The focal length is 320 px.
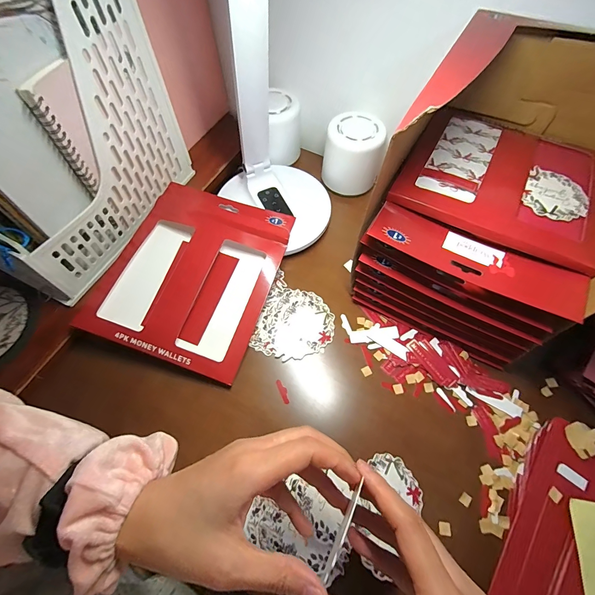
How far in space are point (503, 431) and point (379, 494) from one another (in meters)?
0.23

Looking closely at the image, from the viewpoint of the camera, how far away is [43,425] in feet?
0.69

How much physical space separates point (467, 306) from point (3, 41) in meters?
0.46

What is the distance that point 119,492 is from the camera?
0.18 meters

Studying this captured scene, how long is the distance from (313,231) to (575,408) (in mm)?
368

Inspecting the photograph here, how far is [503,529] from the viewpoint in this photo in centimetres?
30.8

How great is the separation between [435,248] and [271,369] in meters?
0.22

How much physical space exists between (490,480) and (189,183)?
0.54m

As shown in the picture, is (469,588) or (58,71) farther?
(58,71)

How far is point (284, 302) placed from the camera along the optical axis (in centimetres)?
41.3

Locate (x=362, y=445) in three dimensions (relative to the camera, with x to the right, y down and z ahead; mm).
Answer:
(67, 154, 337)

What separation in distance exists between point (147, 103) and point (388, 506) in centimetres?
45.6

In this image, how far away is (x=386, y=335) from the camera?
0.40 metres

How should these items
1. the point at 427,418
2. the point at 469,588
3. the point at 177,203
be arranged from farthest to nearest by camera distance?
1. the point at 177,203
2. the point at 427,418
3. the point at 469,588

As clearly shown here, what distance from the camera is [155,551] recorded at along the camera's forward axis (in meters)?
0.17

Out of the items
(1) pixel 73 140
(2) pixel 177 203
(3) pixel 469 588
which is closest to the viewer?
(3) pixel 469 588

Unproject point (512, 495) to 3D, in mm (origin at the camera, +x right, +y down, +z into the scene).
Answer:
(210, 193, 318)

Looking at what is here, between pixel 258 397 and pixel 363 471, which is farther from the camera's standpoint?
pixel 258 397

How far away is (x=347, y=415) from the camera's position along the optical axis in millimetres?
357

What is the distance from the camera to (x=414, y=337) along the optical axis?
39.2 cm

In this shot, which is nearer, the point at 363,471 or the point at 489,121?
the point at 363,471

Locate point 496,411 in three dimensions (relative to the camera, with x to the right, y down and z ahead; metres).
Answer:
(0.221, 0.126, 0.360)

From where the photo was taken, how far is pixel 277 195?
0.46m
